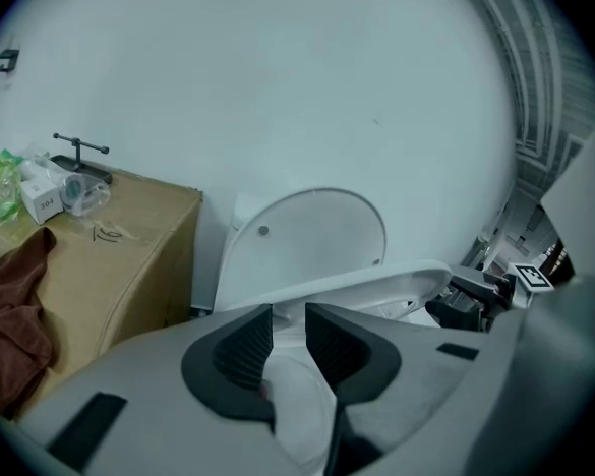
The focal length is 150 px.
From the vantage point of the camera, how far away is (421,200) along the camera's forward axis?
23.42 inches

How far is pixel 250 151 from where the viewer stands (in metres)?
0.343

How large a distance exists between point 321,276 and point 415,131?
59.7cm

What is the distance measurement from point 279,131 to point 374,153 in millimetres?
307

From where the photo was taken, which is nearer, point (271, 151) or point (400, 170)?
point (271, 151)

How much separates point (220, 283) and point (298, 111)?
424mm

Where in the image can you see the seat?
(391,278)

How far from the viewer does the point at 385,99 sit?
330 mm

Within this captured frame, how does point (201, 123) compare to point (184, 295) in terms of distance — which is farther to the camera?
point (184, 295)

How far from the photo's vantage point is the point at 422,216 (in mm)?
653

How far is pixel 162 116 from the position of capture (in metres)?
0.222

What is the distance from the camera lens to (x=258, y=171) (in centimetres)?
37.8

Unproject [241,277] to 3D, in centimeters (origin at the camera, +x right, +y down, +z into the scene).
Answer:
(-9.5, 6.8, 25.1)

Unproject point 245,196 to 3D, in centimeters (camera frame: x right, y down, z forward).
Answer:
(-10.6, -8.4, 29.7)

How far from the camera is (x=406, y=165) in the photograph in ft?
1.558

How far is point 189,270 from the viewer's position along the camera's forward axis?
0.439 metres

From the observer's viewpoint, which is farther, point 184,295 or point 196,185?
point 184,295

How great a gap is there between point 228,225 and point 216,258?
14.4cm
